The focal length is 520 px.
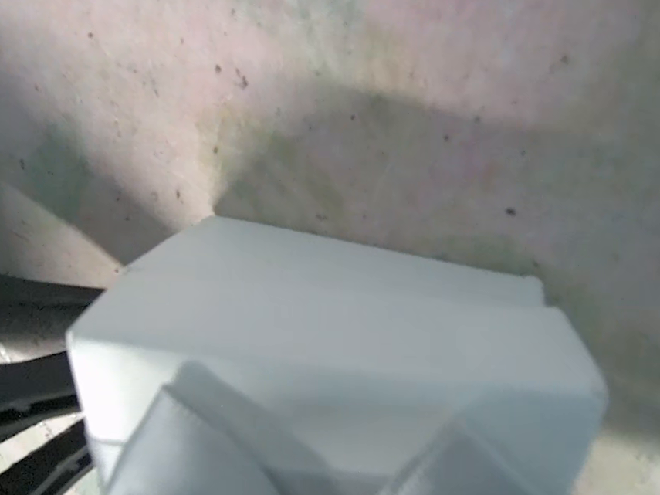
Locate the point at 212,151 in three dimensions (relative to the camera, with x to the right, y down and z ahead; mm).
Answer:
(-26, -20, 114)

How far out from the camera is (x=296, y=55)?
0.332 ft

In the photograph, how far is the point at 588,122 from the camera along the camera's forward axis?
0.298 feet

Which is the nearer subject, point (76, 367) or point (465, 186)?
point (76, 367)

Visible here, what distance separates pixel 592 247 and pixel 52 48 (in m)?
0.12

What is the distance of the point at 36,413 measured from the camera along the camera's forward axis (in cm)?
10.3

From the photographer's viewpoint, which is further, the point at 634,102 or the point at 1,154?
the point at 1,154

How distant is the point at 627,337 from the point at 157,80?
4.21 inches

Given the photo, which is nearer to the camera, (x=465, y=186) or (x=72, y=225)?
(x=465, y=186)

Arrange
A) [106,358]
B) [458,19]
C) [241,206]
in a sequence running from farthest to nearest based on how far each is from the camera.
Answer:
[241,206]
[458,19]
[106,358]

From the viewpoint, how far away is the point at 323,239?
0.366 feet

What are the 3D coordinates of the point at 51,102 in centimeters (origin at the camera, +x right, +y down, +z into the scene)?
(-6.8, -3.3, 12.3)

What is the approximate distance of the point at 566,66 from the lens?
89 millimetres

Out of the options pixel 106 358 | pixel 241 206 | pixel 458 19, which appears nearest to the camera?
pixel 106 358

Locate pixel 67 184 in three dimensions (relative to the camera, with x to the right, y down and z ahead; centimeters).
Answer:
(-6.8, -1.5, 13.0)

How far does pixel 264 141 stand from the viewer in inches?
4.32

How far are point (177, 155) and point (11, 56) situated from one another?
49 millimetres

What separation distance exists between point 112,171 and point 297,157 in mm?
49

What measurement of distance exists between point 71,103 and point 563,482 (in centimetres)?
12.1

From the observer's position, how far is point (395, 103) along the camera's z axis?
0.10 m

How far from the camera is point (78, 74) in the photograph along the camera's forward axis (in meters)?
0.12

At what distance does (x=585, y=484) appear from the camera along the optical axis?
11.6cm
